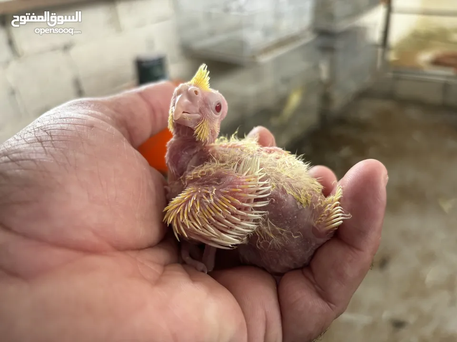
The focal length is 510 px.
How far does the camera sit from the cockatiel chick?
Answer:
The distance between the lens and the cockatiel chick is 0.181 m.
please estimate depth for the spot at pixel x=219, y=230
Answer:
The z-distance from the camera to the spot at pixel x=219, y=230 is 0.182 m.
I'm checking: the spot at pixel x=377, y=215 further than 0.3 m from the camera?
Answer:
No.
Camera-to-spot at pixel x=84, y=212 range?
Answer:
The depth at the spot at pixel x=84, y=212 is 0.175 m.
